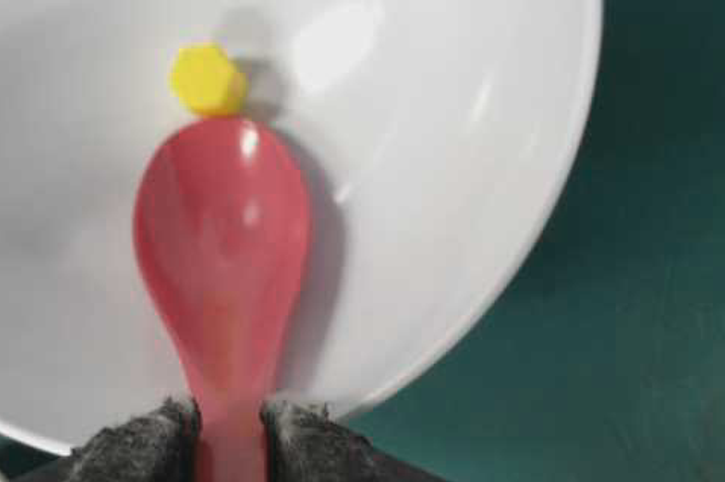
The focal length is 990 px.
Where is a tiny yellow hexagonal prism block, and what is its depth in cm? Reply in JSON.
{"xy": [208, 79], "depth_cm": 20.1}
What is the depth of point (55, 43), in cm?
21.2
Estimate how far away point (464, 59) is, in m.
0.175
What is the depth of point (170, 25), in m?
0.213
